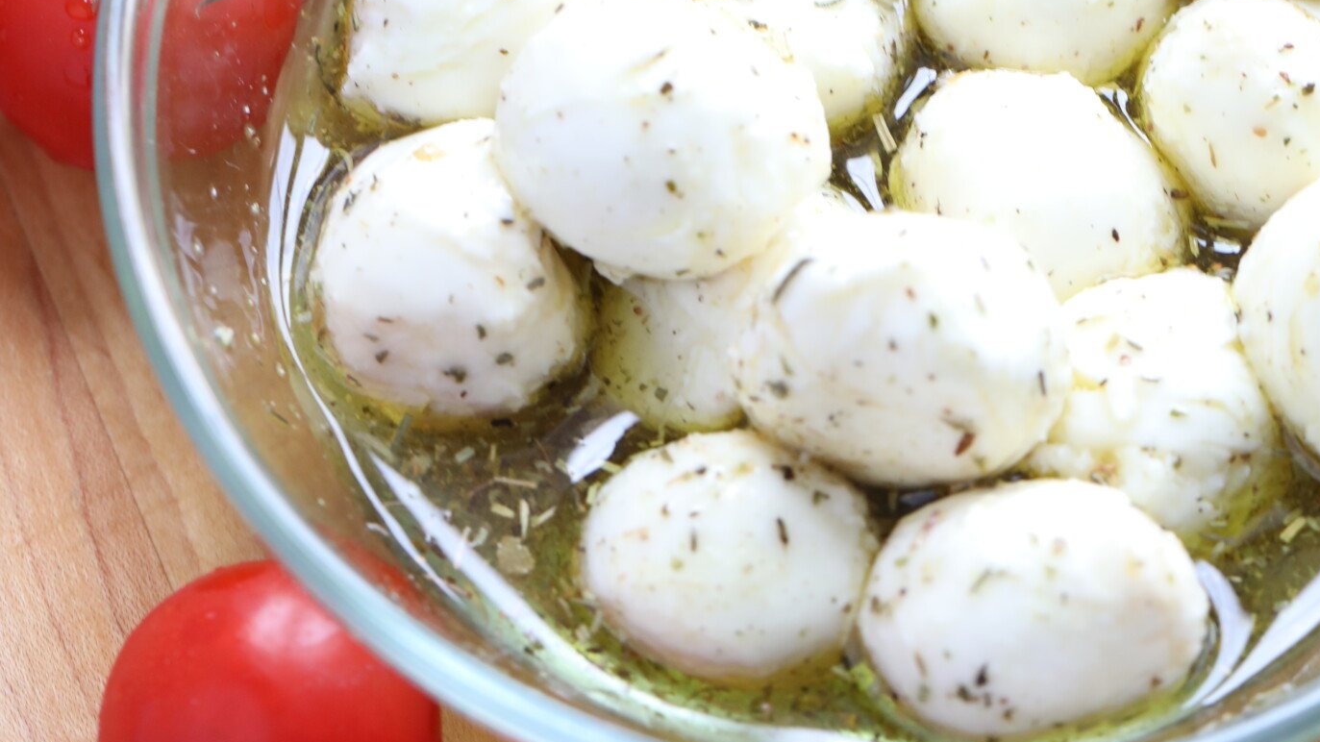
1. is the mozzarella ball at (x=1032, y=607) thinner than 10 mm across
No.
